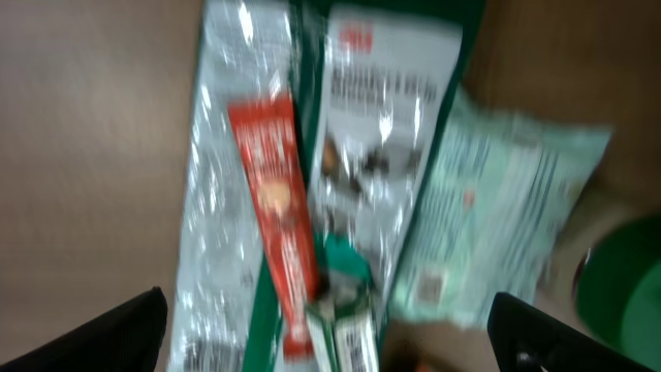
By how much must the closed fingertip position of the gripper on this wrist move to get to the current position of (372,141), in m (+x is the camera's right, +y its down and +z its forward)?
(0.022, -0.056, 0.070)

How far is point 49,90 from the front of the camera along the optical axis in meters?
0.20

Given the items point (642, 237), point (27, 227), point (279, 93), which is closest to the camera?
point (642, 237)

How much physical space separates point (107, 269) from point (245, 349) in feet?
0.35

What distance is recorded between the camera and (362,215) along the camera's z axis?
175mm

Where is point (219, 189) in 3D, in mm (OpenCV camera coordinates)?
(-65, 3, 202)

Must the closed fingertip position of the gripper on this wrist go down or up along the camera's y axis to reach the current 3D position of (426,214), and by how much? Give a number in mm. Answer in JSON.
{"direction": "up", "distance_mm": 20}

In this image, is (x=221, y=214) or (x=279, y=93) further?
(x=221, y=214)

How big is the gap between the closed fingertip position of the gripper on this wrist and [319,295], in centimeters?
9.6

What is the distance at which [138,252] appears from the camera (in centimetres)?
21.7

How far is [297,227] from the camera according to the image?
18.2cm

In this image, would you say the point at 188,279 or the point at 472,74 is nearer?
the point at 472,74

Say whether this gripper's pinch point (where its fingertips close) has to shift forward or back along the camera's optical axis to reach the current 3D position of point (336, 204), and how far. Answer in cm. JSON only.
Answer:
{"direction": "forward", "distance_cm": 8.2}

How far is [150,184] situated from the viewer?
20.7 cm

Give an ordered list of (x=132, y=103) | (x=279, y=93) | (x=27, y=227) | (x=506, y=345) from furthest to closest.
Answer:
(x=27, y=227) > (x=132, y=103) > (x=279, y=93) > (x=506, y=345)

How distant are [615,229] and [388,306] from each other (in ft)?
0.36

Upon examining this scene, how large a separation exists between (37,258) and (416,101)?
0.858ft

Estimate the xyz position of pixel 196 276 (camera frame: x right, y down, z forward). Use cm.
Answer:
(-8.4, 5.9, 21.6)

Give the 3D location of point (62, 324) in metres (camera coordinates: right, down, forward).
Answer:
(-0.185, 0.098, 0.232)

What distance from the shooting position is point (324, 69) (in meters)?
0.16

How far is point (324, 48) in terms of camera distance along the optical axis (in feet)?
0.52

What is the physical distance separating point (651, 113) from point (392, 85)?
14.7 centimetres

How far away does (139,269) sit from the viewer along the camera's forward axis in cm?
21.9

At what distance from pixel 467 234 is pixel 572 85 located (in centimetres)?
10.2

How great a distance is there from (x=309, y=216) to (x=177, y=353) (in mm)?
145

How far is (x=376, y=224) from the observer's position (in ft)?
0.57
